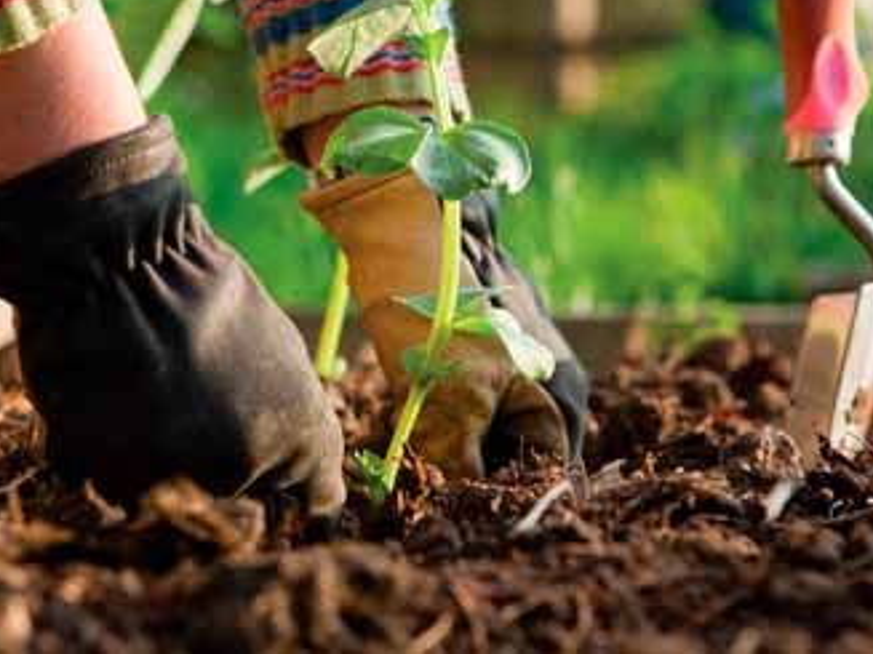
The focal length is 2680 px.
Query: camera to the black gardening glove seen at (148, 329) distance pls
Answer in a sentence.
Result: The camera sees the black gardening glove seen at (148, 329) at a depth of 110.8 cm.
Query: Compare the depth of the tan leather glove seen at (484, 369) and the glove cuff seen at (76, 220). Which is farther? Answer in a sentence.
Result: Measured from the camera, the farther of the tan leather glove seen at (484, 369) and the glove cuff seen at (76, 220) is the tan leather glove.
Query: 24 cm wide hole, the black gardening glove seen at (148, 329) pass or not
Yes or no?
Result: Yes
